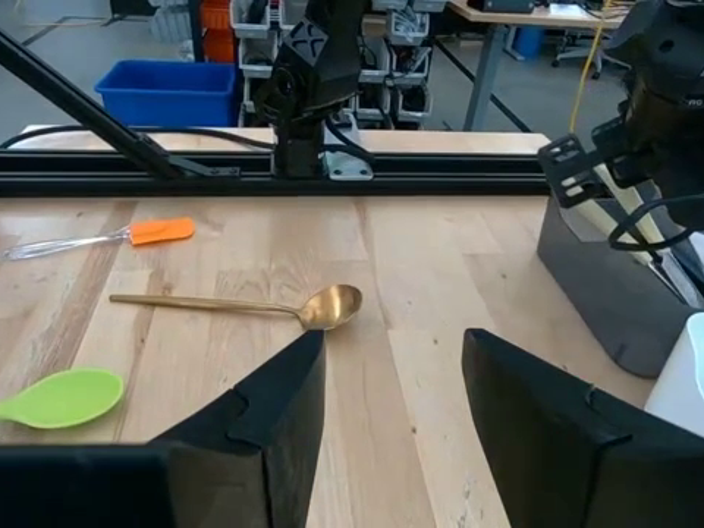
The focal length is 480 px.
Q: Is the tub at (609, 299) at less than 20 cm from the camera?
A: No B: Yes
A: A
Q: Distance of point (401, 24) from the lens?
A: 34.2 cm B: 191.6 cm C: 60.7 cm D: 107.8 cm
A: B
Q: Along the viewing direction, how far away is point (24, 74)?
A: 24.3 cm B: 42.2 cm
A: B
